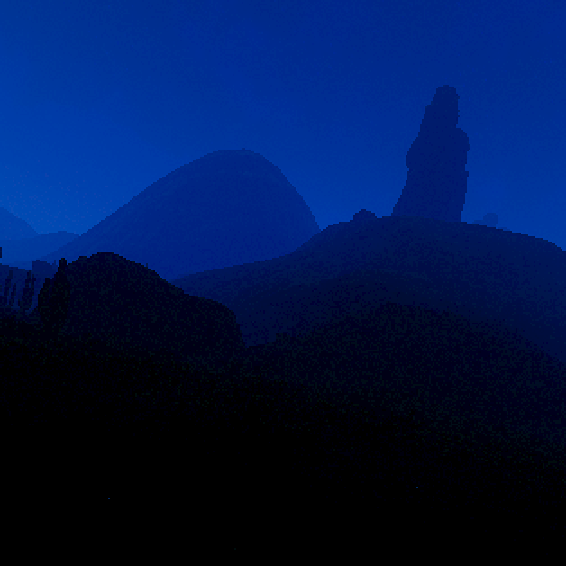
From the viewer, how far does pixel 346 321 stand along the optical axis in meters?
38.1

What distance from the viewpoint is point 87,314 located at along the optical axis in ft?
103

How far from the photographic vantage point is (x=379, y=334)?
3498cm

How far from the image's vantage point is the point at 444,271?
209ft

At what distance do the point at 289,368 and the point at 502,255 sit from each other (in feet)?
168

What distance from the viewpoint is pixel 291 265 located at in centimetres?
7521

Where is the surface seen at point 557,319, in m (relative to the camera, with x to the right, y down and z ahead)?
(27.88, 3.78, 58.76)

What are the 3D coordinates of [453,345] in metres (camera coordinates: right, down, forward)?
(10.58, 3.86, 35.71)

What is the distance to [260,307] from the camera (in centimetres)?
5620

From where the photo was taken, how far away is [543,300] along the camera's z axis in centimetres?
6235

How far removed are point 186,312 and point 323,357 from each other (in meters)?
7.81

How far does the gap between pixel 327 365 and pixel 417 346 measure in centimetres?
662

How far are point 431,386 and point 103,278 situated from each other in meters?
18.6

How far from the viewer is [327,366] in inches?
1192

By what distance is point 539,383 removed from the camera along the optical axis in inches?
1338

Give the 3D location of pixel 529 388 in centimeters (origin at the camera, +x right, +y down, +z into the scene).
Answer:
(1433, 611, 3307)
